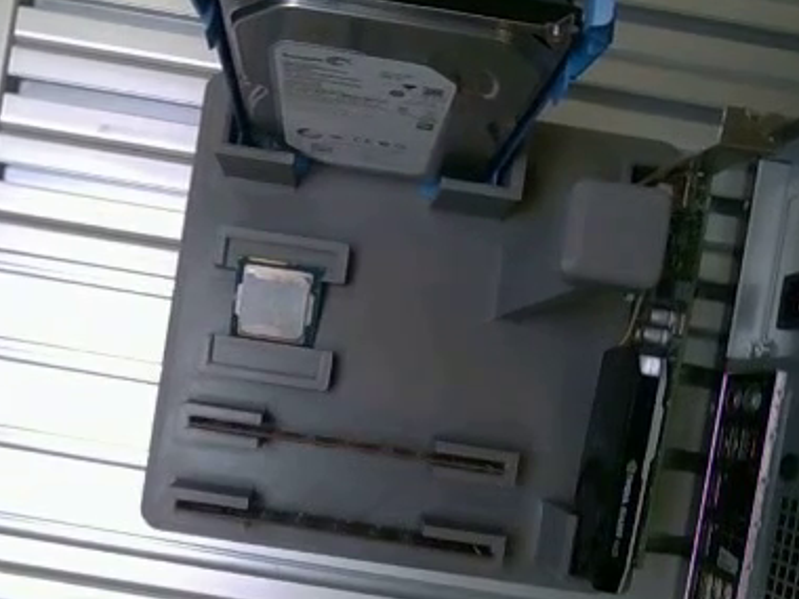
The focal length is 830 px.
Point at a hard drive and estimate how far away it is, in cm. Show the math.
Location: (390, 59)
Edges: (203, 13), (560, 94)
Size in pixels = sqrt((560 - 203)**2 + (94 - 13)**2) = 366 px
Actual size ~ 11.0 cm
Depth = focal length * actual size / size in pixels = 830 * 11.0 / 366 = 24.9 cm
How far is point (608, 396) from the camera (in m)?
0.326
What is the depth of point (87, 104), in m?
0.375
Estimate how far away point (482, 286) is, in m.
0.370
